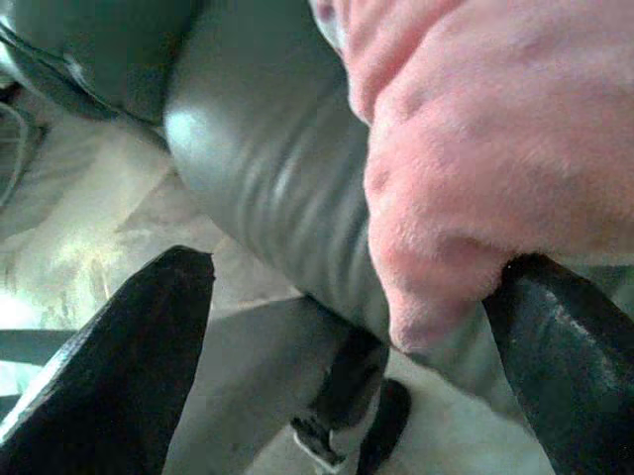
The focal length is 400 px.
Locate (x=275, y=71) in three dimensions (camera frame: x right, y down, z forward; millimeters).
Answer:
(-23, -87, 213)

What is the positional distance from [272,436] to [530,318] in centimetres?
18.0

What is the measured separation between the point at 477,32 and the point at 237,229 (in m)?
0.178

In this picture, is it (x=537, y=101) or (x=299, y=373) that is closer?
(x=537, y=101)

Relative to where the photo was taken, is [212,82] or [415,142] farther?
[212,82]

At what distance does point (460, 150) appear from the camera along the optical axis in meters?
0.074

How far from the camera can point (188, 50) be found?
263 millimetres

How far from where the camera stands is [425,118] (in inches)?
3.19

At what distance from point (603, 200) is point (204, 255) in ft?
0.275

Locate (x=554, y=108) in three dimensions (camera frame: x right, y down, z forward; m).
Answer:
(0.042, -0.022, 0.069)

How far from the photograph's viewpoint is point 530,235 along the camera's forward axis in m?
0.076

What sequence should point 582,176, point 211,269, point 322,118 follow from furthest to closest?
point 322,118 → point 211,269 → point 582,176

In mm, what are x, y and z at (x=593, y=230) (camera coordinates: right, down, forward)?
(52, -1, 75)

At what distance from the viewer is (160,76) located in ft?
0.917

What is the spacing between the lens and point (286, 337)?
222 mm

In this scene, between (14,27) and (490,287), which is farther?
(14,27)

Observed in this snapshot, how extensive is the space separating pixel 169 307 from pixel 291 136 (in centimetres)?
13.9

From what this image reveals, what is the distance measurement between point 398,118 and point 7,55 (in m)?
0.289

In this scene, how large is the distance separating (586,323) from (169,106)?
270 millimetres

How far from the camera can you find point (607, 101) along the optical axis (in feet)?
0.220

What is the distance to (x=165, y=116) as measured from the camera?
0.903ft

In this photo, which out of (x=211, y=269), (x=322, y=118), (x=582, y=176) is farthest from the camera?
(x=322, y=118)

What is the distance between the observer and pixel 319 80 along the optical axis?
0.197 metres
